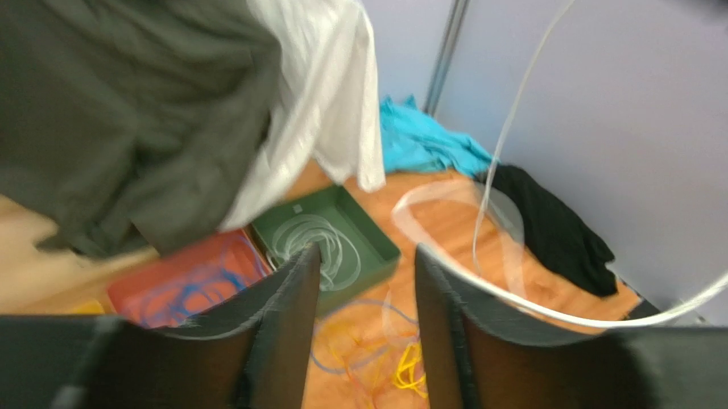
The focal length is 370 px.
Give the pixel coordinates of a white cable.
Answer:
(513, 298)

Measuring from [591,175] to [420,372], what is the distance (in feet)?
1.762

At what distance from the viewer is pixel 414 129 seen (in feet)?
2.989

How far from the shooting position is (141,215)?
50.0 centimetres

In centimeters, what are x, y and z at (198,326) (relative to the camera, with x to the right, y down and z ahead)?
(-3.2, 2.2, 6.8)

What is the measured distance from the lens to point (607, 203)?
0.744m

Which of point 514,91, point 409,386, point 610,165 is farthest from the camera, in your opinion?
point 514,91

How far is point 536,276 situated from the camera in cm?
68.8

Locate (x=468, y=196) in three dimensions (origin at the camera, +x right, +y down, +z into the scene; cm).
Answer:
(22.0, -2.5, 81.8)

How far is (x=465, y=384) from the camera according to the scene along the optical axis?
2.68 inches

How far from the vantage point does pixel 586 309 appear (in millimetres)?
655

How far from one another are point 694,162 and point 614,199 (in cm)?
14.5

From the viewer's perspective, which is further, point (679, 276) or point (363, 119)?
point (679, 276)

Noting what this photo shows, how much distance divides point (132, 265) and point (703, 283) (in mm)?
954

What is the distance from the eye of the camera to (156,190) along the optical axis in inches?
21.72

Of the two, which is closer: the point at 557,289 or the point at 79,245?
the point at 79,245

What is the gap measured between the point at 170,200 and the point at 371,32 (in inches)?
13.93

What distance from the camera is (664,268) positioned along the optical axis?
69.7cm
